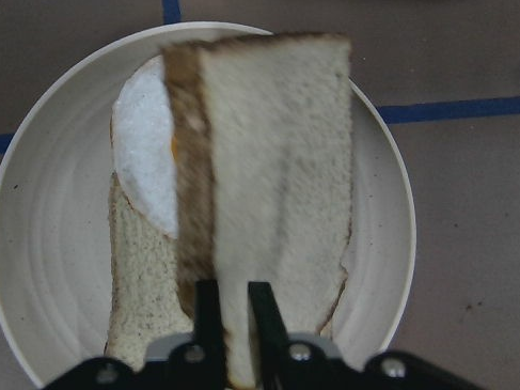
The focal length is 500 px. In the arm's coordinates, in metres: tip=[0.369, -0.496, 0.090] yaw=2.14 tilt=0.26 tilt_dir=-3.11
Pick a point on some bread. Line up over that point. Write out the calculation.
Bread: at (262, 102)
Going straight down, the gripper lands at: (229, 308)
Offset right in the picture ≈ 0.012 m
Offset up in the picture ≈ 0.069 m
Picture right, in the arm's axes = (cos(yaw), sin(yaw)) = (cos(2.14), sin(2.14)) = (-0.539, 0.842)
Picture up, in the arm's axes = (-sin(yaw), cos(yaw)) = (-0.842, -0.539)
Move = offset right × picture right + offset up × picture up = 0.012 × (-0.539, 0.842) + 0.069 × (-0.842, -0.539) = (-0.065, -0.027) m
Goal = tip + move = (0.369, -0.496) + (-0.065, -0.027) = (0.304, -0.523) m
Length of the move = √((-0.065)² + (-0.027)²) = 0.070 m
Already lined up (within 0.02 m)? 0.070 ≥ 0.02, so no
